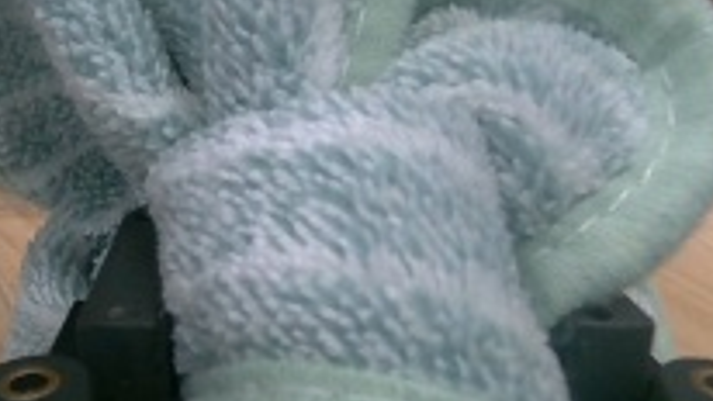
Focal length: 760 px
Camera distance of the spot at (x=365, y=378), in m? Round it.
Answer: Looks like 0.07 m.
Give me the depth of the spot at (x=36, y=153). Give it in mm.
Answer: It's about 91 mm away.
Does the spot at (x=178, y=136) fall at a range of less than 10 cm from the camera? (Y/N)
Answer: Y
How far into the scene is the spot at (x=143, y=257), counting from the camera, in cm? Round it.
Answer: Roughly 8 cm.
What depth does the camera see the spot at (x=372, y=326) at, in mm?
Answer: Estimated at 67 mm.
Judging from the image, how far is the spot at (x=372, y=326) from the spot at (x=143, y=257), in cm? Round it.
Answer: roughly 3 cm
